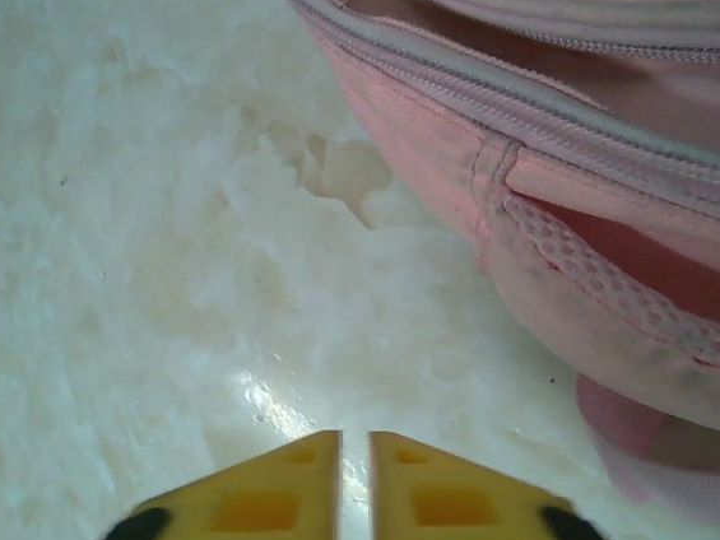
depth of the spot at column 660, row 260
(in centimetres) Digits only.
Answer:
10.1
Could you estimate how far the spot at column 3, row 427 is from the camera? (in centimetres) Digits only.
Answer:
24.5
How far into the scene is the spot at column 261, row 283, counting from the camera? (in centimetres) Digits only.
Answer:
19.3
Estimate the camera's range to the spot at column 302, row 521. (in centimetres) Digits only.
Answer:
6.2
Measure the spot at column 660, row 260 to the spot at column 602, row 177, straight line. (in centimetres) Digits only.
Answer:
2.5
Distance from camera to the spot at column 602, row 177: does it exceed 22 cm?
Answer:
no
